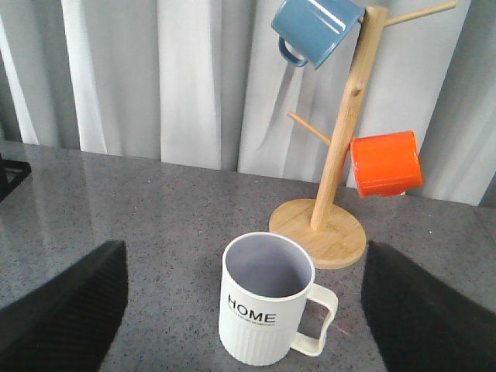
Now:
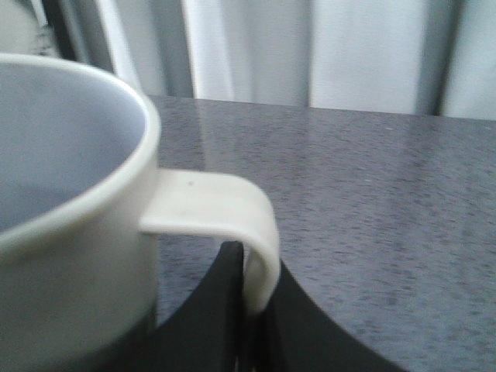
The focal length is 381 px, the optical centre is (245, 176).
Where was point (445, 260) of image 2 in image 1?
[195, 258]
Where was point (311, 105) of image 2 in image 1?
[161, 158]
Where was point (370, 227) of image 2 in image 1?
[166, 242]
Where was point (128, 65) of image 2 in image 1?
[28, 125]
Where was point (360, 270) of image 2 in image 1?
[153, 265]
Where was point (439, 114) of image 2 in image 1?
[237, 168]
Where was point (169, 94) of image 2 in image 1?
[61, 143]
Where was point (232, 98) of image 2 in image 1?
[106, 151]
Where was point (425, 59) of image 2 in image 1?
[224, 138]
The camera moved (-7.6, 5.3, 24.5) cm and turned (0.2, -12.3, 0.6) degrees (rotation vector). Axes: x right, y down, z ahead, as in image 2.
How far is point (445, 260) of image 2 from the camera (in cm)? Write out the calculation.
Same point in image 1: (195, 258)
Lens distortion: small
Without the rotation = (195, 258) rotated by (-0.2, 12.3, -0.6) degrees = (278, 259)
Parallax in x = 278 - 445 = -167 px
Pixels from centre = 278 - 245 = 33 px
Depth = (focal length · move right - pixels from centre · move ahead) / parallax = (381 · (-7.6) - 33 · 24.5) / (-167) = (-2895.6 - 808.5) / (-167) = -3704.1 / (-167) = 22.2 cm
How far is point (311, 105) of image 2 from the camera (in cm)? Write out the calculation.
Same point in image 1: (161, 158)
Lens distortion: small
Without the rotation = (161, 158) rotated by (-0.2, 12.3, -0.6) degrees = (244, 160)
Parallax in x = 244 - 311 = -67 px
Pixels from centre = 244 - 245 = -1 px
Depth = (focal length · move right - pixels from centre · move ahead) / parallax = (381 · (-7.6) - (-1) · 24.5) / (-67) = (-2895.6 - (-24.5)) / (-67) = -2871.1 / (-67) = 42.9 cm
